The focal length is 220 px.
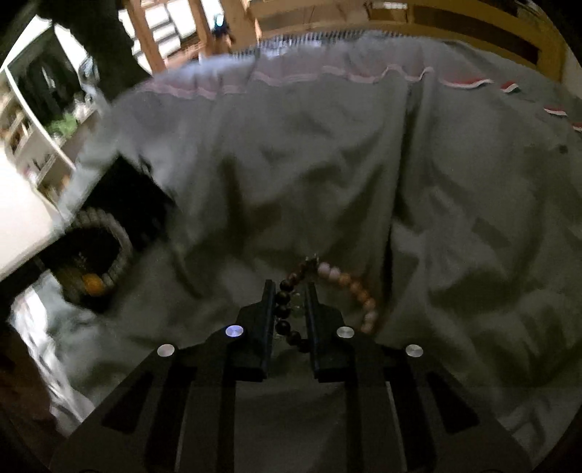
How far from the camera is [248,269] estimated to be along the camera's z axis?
0.544 feet

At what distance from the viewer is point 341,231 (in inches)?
5.58

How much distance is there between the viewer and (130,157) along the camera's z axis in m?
0.275

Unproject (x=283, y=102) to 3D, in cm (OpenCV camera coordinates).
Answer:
(-0.9, -15.5, 23.0)

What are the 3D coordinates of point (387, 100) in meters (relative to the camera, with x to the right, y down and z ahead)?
(0.096, -0.134, 0.180)

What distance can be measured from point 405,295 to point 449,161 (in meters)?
0.113

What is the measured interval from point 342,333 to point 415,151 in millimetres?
146

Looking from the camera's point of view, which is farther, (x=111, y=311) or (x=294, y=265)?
(x=111, y=311)

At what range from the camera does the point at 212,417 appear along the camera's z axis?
0.133 feet

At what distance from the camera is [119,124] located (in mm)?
282

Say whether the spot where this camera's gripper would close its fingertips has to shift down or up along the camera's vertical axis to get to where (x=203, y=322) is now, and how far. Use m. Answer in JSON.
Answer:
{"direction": "down", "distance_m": 0.028}

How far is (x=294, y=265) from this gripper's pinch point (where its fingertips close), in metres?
0.029

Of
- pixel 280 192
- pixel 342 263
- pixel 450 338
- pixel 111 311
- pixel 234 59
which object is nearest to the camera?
pixel 450 338

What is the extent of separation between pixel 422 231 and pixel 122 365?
0.257m

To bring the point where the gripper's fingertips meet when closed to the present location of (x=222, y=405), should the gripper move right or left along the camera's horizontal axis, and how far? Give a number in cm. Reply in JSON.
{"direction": "left", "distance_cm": 2.0}

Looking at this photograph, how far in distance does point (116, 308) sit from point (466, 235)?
321 mm

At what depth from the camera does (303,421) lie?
9.9cm

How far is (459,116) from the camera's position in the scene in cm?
15.5

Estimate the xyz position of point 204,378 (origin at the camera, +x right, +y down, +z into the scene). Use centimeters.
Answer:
(-2.6, 4.3, 5.4)

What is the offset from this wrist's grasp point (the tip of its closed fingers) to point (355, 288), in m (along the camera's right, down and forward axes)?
(0.038, -0.005, 0.000)

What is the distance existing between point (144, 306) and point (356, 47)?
481 mm

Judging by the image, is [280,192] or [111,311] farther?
[111,311]

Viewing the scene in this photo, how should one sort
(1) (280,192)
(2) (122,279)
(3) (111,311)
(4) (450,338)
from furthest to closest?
(2) (122,279) → (3) (111,311) → (1) (280,192) → (4) (450,338)

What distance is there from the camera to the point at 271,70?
0.299 m

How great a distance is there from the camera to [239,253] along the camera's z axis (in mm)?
172

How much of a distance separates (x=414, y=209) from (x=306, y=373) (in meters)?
0.126

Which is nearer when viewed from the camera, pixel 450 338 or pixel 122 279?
pixel 450 338
